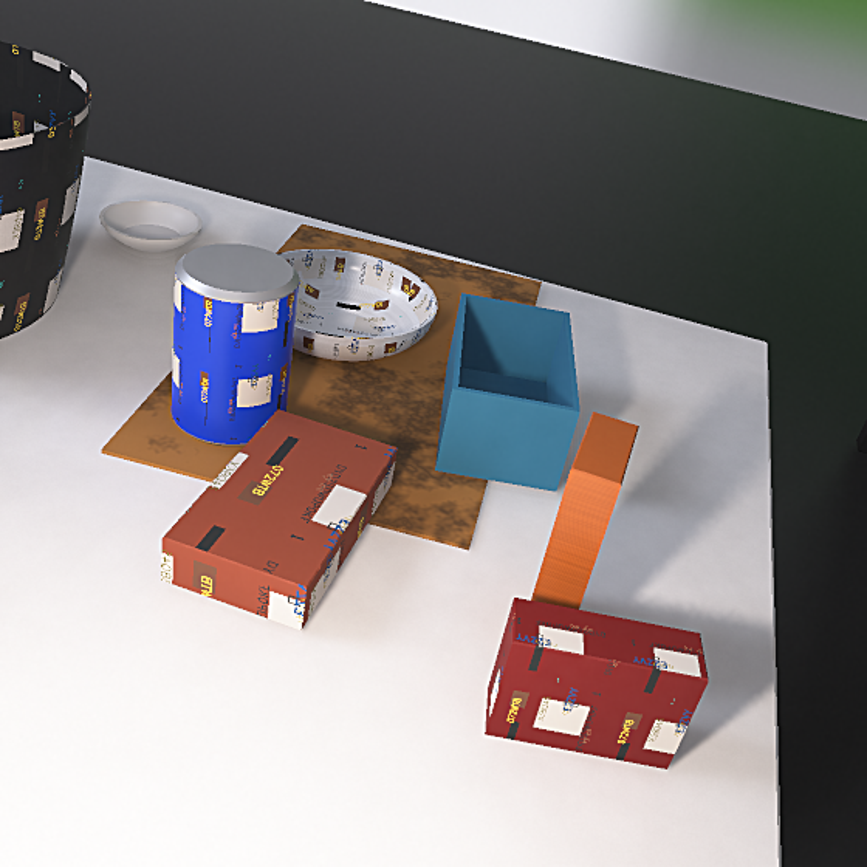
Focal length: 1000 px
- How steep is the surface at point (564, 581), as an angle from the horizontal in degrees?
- approximately 90°
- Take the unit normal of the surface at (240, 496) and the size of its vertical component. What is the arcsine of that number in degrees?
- approximately 90°
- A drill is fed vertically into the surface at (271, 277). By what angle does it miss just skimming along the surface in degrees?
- approximately 90°
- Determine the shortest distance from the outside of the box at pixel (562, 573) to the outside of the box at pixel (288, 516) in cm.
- approximately 10.7 centimetres
